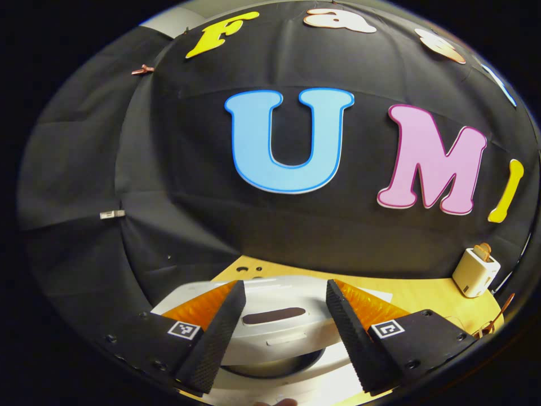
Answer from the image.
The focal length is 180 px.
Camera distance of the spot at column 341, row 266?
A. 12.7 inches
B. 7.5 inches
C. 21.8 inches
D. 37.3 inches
C.
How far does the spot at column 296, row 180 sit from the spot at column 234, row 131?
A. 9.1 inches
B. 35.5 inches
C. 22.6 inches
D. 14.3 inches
A.
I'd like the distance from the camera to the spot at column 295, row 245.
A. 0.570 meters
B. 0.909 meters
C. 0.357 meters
A.
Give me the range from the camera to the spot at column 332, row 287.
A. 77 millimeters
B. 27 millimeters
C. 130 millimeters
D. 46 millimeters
C.
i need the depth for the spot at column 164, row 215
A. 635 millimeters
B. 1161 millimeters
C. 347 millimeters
A.
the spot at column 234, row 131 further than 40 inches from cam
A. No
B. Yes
A.
